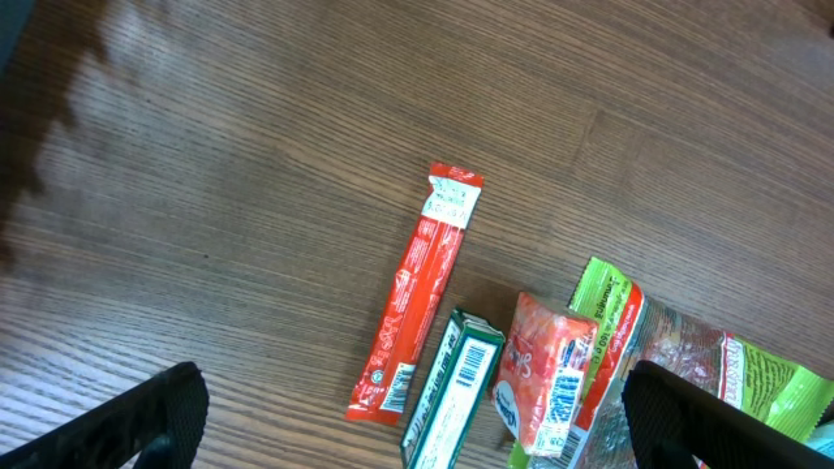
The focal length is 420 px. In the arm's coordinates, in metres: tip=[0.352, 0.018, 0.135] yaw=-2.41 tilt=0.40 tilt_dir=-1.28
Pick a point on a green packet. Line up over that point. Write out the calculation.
Green packet: at (753, 379)
Going straight down, the gripper lands at: (370, 269)
Error right in the image ≈ 0.237 m
Error up in the image ≈ -0.071 m
Image right, in the arm's axes = (cos(yaw), sin(yaw)) = (cos(-2.41), sin(-2.41)) = (-0.744, -0.668)
Image up, in the arm's axes = (-sin(yaw), cos(yaw)) = (0.668, -0.744)
Move = error right × image right + error up × image up = 0.237 × (-0.744, -0.668) + (-0.071) × (0.668, -0.744) = (-0.224, -0.105) m
Goal = tip + move = (0.352, 0.018) + (-0.224, -0.105) = (0.128, -0.087) m
Distance to move = √((-0.224)² + (-0.105)²) = 0.247 m
Lined up before moving (within 0.02 m)? 0.247 ≥ 0.02, so no
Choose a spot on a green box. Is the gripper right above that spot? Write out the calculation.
Green box: at (467, 356)
Going straight down, the gripper lands at: (370, 269)
Error right in the image ≈ 0.049 m
Error up in the image ≈ -0.043 m
Image right, in the arm's axes = (cos(yaw), sin(yaw)) = (cos(-2.41), sin(-2.41)) = (-0.744, -0.668)
Image up, in the arm's axes = (-sin(yaw), cos(yaw)) = (0.668, -0.744)
Move = error right × image right + error up × image up = 0.049 × (-0.744, -0.668) + (-0.043) × (0.668, -0.744) = (-0.065, -0.001) m
Goal = tip + move = (0.352, 0.018) + (-0.065, -0.001) = (0.287, 0.017) m
Distance to move = √((-0.065)² + (-0.001)²) = 0.065 m
Lined up (within 0.02 m)? 0.065 ≥ 0.02, so no
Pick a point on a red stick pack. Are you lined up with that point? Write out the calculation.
Red stick pack: at (421, 278)
Going straight down, the gripper lands at: (370, 269)
Error right in the image ≈ 0.029 m
Error up in the image ≈ -0.004 m
Image right, in the arm's axes = (cos(yaw), sin(yaw)) = (cos(-2.41), sin(-2.41)) = (-0.744, -0.668)
Image up, in the arm's axes = (-sin(yaw), cos(yaw)) = (0.668, -0.744)
Move = error right × image right + error up × image up = 0.029 × (-0.744, -0.668) + (-0.004) × (0.668, -0.744) = (-0.024, -0.016) m
Goal = tip + move = (0.352, 0.018) + (-0.024, -0.016) = (0.328, 0.002) m
Distance to move = √((-0.024)² + (-0.016)²) = 0.029 m
Lined up (within 0.02 m)? 0.029 ≥ 0.02, so no
